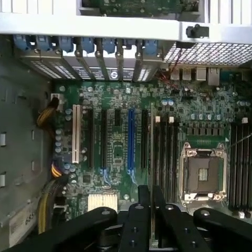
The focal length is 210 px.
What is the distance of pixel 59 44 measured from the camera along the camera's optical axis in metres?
0.204

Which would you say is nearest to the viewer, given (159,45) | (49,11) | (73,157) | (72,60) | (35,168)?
(159,45)

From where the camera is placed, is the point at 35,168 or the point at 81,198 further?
the point at 81,198

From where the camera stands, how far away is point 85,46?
0.651 feet

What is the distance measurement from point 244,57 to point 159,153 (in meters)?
0.174

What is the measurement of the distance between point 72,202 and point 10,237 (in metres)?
0.112

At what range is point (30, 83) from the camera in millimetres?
251

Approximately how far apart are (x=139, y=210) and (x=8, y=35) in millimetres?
197

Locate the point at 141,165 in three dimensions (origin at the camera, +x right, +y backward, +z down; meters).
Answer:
(0.023, -0.316, 0.061)

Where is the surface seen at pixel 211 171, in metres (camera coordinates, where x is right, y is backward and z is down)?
(0.136, -0.321, 0.073)

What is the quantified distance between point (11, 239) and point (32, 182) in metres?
0.065

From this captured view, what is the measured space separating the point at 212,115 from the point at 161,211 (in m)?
0.255

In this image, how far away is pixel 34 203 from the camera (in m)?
0.270

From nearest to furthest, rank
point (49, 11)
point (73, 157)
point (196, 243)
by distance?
1. point (196, 243)
2. point (73, 157)
3. point (49, 11)

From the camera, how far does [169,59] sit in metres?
0.267

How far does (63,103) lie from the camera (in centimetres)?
31.3

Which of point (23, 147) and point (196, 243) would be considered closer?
point (196, 243)

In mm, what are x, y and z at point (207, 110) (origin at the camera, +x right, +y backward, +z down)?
(129, -322, -24)

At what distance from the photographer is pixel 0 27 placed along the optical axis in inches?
6.52

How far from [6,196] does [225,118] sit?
31.0cm

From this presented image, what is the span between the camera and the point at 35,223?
0.896ft

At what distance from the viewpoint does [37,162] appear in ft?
0.905

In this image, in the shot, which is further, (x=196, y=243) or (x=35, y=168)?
(x=35, y=168)
